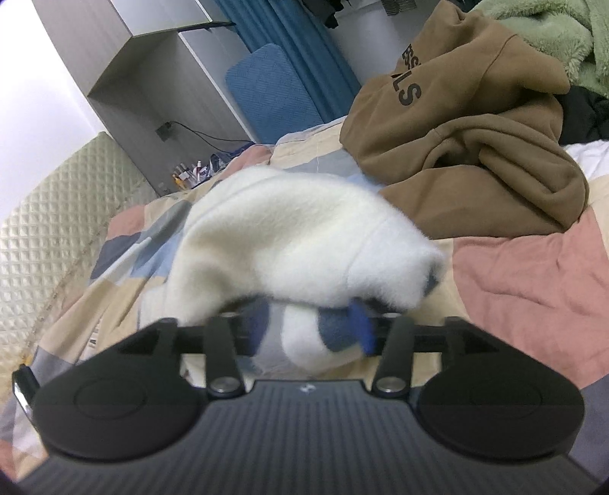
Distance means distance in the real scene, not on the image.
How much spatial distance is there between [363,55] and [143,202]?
1.93 m

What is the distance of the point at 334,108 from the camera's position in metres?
2.06

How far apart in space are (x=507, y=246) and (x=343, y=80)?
211.5 centimetres

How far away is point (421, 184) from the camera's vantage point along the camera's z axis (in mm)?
316

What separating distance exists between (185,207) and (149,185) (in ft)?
2.15

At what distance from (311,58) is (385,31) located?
2.054 feet

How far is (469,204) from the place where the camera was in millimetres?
272

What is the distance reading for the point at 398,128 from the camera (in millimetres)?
375

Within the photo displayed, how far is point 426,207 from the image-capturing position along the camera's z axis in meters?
0.30

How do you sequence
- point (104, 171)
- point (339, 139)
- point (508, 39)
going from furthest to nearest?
point (104, 171), point (339, 139), point (508, 39)

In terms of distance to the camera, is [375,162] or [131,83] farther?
[131,83]

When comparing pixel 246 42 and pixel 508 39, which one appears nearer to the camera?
pixel 508 39

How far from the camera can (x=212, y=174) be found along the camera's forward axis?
4.841 ft

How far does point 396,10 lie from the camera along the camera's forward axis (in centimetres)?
137.8

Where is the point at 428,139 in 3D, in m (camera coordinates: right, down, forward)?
(0.156, -0.127, 0.331)

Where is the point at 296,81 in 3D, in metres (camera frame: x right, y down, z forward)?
(-0.062, -0.800, 1.300)

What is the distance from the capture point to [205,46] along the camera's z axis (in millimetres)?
1326
